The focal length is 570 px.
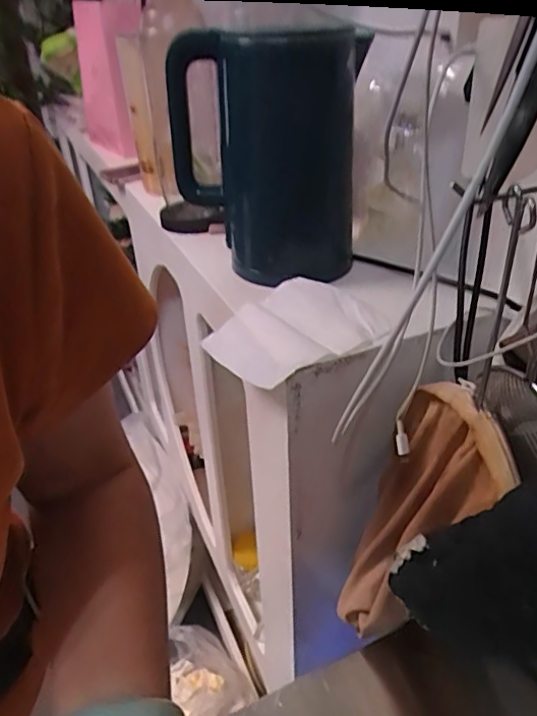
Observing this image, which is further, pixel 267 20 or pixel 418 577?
pixel 267 20

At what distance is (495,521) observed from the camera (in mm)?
314

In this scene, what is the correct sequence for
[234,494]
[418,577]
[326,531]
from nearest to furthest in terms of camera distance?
1. [418,577]
2. [326,531]
3. [234,494]

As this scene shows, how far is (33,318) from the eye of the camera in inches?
8.06

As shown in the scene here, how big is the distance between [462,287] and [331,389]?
0.182 metres

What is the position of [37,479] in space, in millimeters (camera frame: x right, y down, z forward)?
(-139, 73, 341)

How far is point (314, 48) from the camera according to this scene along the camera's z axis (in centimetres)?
61.5

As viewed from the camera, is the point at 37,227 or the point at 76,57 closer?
the point at 37,227

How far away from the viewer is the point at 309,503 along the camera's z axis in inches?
25.30

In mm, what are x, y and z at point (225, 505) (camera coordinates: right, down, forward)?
(-77, 265, 1015)

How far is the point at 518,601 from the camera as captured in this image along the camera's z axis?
28.3 cm

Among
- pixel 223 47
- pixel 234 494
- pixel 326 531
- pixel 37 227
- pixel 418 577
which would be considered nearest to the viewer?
pixel 37 227

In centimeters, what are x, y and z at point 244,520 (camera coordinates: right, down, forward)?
(-4.2, 28.3, 99.1)

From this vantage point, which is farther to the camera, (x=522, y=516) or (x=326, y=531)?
(x=326, y=531)

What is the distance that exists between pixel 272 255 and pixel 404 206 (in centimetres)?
15.2

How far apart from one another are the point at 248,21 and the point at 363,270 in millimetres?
441

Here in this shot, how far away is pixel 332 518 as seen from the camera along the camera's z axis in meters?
0.636

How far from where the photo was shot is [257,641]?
3.083 feet

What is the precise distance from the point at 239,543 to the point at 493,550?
75.8 centimetres

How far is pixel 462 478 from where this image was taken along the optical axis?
0.442m

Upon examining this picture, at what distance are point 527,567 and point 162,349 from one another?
3.430ft

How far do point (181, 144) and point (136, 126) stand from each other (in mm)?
334

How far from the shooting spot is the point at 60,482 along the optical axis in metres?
0.339
